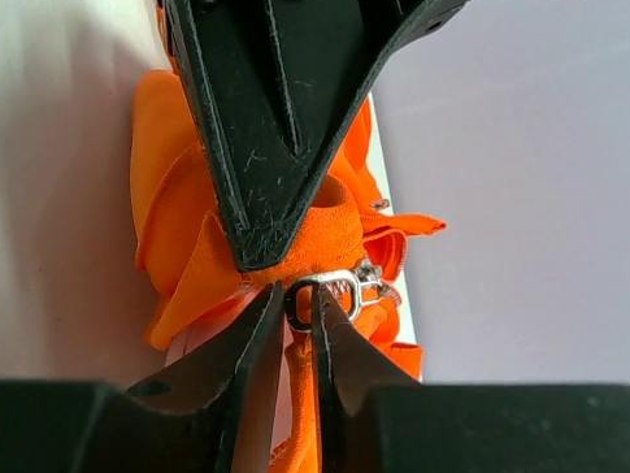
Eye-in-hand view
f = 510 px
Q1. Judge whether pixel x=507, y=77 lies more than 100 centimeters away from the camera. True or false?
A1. false

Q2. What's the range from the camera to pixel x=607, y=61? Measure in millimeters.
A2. Roughly 646 millimeters.

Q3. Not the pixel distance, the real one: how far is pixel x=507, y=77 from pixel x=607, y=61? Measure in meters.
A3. Best guess: 0.123 meters.

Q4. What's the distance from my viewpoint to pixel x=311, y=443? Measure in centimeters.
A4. Depth: 16.8 centimeters.

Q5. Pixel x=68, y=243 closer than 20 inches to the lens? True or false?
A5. true

